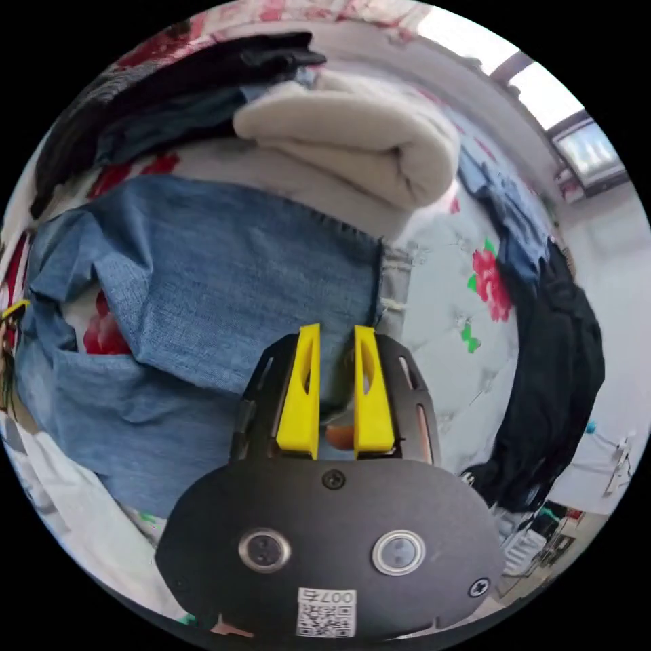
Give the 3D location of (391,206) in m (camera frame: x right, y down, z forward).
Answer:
(0.081, -0.148, 0.188)

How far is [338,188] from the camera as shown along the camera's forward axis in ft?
0.578

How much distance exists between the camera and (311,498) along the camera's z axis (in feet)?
0.131

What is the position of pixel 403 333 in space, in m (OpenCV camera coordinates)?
(0.076, 0.001, 0.172)

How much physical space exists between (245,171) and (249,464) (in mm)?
254

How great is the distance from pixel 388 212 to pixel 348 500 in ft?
0.795

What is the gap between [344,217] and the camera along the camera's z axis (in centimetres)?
17.2

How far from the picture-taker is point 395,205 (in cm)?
19.0

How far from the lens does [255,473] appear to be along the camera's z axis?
0.148 ft

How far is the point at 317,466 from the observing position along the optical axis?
47mm

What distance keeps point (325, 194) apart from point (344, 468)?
22.4cm

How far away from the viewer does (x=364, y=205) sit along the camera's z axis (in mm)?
180

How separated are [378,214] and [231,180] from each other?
166 millimetres

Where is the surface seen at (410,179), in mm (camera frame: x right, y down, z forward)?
(95, -165, 154)

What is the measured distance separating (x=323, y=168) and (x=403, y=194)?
9.8 cm

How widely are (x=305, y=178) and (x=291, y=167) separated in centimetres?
2.4

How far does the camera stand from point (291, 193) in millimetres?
164

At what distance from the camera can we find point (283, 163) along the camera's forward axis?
16.8cm
